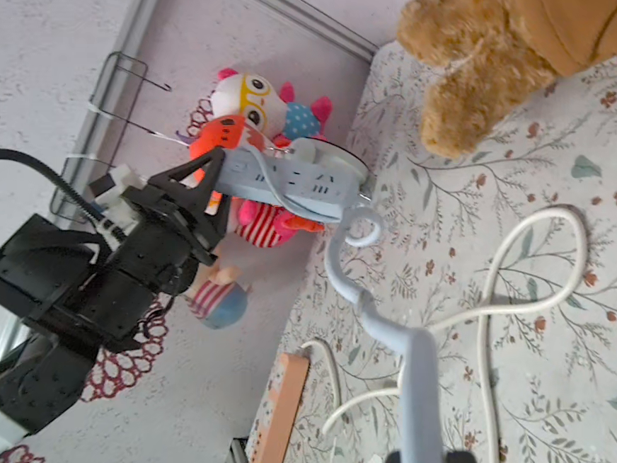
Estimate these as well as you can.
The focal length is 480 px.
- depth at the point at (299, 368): 737mm
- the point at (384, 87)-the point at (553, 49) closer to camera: the point at (553, 49)
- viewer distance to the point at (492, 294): 400mm
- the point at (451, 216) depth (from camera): 494mm
